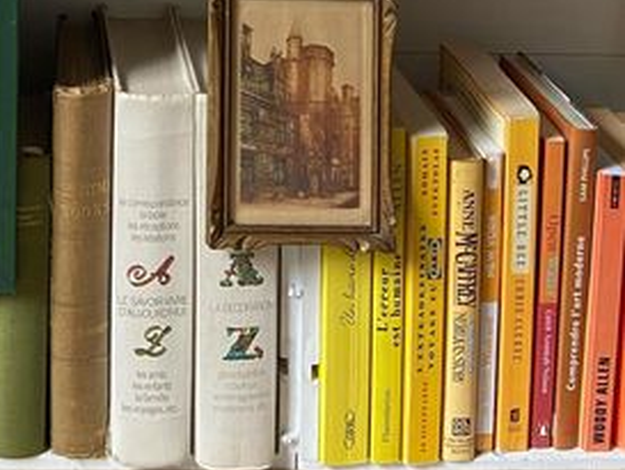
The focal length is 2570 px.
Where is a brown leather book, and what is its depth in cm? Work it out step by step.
Location: (78, 241)
Opposite edges: (78, 452), (83, 21)
Size in the image = sqrt((83 - 78)^2 + (452 - 21)^2) = 431 px
Real size: about 23.2 cm
Distance = focal length * real size / size in the image = 2570 * 23.2 / 431 = 138.3 cm
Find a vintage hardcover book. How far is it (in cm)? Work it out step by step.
Location: (149, 241)
Opposite edges: (149, 21), (154, 466)
Size in the image = sqrt((154 - 149)^2 + (466 - 21)^2) = 445 px
Real size: about 24.0 cm
Distance = focal length * real size / size in the image = 2570 * 24.0 / 445 = 138.6 cm
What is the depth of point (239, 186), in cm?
136.8
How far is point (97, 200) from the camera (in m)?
1.380
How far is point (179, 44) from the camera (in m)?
1.461
